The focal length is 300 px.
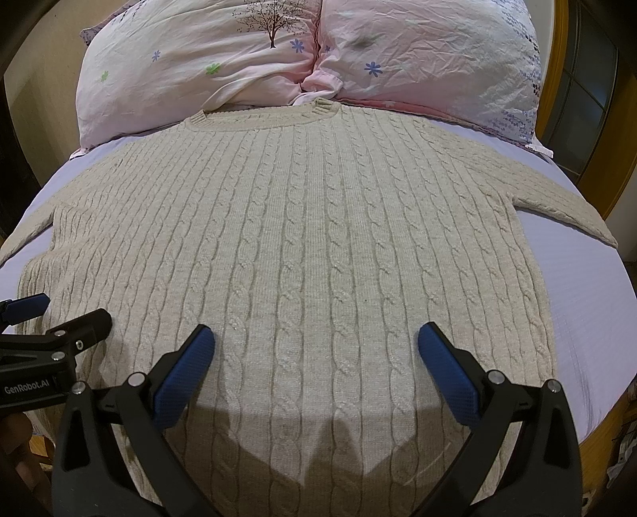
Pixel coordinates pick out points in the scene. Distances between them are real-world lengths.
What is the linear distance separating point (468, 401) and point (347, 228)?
10.2 centimetres

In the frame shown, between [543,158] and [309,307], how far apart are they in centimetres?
47.9

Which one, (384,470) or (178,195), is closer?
(384,470)

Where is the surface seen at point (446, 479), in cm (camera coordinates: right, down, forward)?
(2.4, 4.0, 4.0)

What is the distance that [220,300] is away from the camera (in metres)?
0.12

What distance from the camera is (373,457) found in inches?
3.28

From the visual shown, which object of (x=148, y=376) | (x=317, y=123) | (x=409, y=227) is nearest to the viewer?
(x=148, y=376)

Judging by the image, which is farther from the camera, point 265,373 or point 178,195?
point 178,195

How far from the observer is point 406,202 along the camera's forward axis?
156 millimetres

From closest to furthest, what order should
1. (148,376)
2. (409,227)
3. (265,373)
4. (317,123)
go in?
(148,376) → (265,373) → (409,227) → (317,123)

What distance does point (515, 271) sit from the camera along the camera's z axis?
0.411 ft

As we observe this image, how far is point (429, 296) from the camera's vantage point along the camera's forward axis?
120 millimetres

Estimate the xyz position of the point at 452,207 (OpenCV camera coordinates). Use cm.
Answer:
(7.9, -4.1, 15.4)

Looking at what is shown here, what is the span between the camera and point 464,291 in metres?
0.12

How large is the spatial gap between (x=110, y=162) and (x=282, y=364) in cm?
25.7

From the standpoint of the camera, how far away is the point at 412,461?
0.08m

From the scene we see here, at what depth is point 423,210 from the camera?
6.01 inches

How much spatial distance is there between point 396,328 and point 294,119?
20.4 cm

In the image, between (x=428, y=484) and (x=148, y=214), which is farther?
(x=148, y=214)

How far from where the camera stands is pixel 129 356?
0.325ft

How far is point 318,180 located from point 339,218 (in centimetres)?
3.7

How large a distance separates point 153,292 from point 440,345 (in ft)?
0.41

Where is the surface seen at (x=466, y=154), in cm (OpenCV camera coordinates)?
(11.9, -10.0, 19.5)
